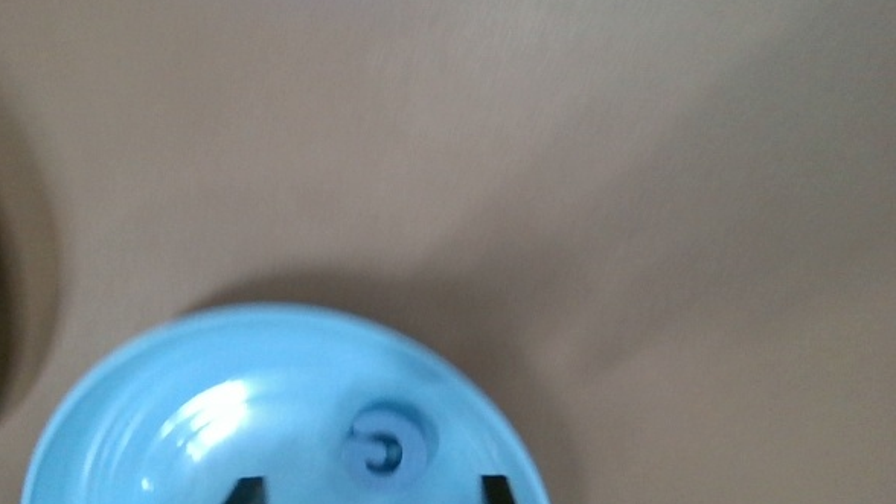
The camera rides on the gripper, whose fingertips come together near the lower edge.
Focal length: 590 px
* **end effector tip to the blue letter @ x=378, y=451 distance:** 55 mm
